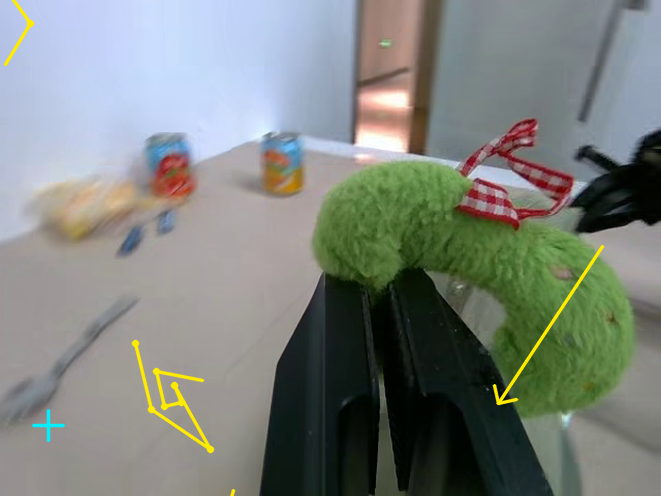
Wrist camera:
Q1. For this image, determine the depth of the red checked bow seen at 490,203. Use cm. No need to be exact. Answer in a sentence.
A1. The camera sees the red checked bow seen at 490,203 at a depth of 8 centimetres.

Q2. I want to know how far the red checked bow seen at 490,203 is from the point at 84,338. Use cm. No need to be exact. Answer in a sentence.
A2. The direct distance between the red checked bow seen at 490,203 and the point at 84,338 works out to 38 centimetres.

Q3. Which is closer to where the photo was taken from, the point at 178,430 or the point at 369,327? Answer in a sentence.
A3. Comparing the point at 178,430 and the point at 369,327, the smaller distance from the camera belongs to the point at 369,327.

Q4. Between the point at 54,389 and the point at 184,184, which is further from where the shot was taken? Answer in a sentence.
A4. Of the point at 184,184 and the point at 54,389, the one with the larger depth is the point at 184,184.

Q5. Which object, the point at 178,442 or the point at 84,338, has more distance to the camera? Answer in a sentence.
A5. Between the point at 84,338 and the point at 178,442, the one that lies farther from the camera is the point at 84,338.

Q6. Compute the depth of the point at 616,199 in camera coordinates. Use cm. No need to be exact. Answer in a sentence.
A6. Relative to the camera, the point at 616,199 sits at a depth of 29 centimetres.

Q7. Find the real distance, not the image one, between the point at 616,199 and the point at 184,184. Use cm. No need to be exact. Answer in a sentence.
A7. Taking depth into account, the point at 616,199 and the point at 184,184 are 53 centimetres apart.

